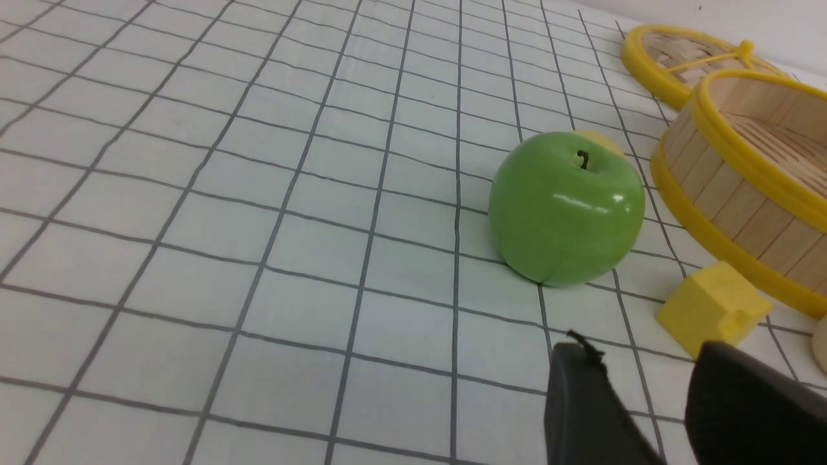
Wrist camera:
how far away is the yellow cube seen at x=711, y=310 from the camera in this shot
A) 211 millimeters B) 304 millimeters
B) 304 millimeters
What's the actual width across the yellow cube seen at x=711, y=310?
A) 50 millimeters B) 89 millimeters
A) 50 millimeters
